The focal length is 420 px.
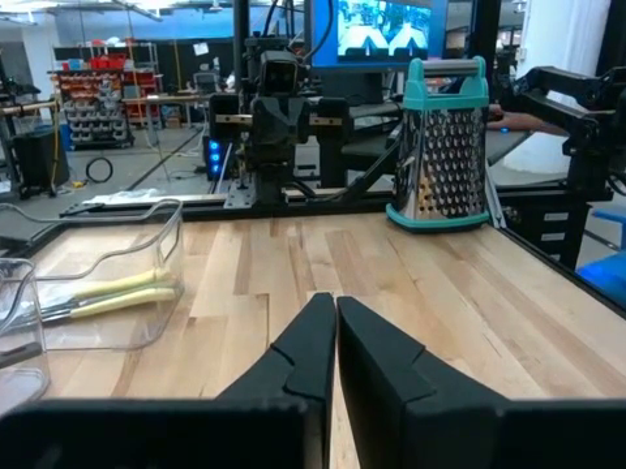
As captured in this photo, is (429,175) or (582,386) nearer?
(582,386)

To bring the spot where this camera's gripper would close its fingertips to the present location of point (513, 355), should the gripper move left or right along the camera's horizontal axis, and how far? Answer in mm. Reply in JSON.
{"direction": "right", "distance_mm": 142}

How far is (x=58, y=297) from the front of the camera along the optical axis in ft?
1.32

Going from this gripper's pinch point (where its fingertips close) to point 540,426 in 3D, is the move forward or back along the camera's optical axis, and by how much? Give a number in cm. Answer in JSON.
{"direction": "back", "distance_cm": 7.4}

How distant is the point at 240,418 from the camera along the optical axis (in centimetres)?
3.5

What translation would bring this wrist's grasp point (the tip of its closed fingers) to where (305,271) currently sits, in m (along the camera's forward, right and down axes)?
(0.323, -0.013, 0.018)

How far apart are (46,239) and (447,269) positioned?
0.48 m

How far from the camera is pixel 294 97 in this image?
0.52m

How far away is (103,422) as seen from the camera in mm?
34

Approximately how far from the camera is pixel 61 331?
355mm

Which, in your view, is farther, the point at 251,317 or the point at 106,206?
the point at 106,206

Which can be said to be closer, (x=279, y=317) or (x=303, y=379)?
(x=303, y=379)

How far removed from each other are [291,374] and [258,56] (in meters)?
0.53

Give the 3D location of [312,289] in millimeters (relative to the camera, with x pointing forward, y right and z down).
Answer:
(402, -1, 53)

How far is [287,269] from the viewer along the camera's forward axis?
0.44m

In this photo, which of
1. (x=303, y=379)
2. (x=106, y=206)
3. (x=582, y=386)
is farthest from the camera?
(x=106, y=206)

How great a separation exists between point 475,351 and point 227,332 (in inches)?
7.62

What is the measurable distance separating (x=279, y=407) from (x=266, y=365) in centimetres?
3.4

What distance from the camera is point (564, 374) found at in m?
0.30

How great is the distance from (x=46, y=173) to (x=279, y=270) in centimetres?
334.9

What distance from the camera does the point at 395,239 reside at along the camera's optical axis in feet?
1.61

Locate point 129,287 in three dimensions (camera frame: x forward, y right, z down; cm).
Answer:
(41.2, -18.3, 5.3)

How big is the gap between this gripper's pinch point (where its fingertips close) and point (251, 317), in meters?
0.26

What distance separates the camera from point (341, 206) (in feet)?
1.92

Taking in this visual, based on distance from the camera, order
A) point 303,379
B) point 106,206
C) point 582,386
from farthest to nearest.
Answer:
1. point 106,206
2. point 582,386
3. point 303,379

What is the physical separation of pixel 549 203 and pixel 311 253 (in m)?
0.43

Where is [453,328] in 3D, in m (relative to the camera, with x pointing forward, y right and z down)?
(0.345, 0.113, 0.077)
